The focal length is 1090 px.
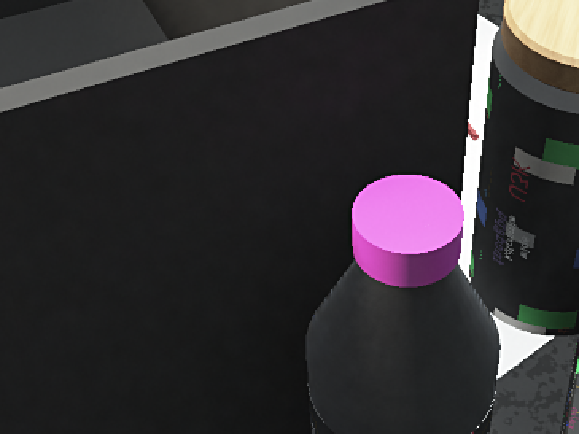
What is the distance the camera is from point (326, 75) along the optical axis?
0.300 meters

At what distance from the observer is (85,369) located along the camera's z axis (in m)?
0.336

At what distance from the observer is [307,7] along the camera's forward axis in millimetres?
291

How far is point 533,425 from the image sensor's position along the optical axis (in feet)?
1.484

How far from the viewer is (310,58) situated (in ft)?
0.964

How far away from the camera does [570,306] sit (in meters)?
0.462
